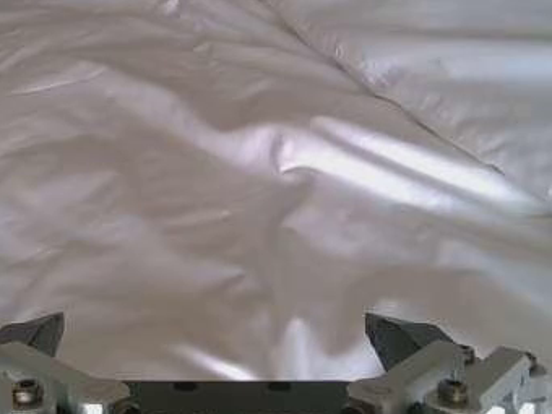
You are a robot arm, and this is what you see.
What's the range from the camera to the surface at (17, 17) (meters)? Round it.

1.17

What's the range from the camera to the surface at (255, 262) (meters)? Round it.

0.47

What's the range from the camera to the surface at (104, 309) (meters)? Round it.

0.45

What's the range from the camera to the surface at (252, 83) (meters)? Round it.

0.71

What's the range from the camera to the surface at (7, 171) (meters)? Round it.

0.61

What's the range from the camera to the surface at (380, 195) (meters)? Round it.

0.52

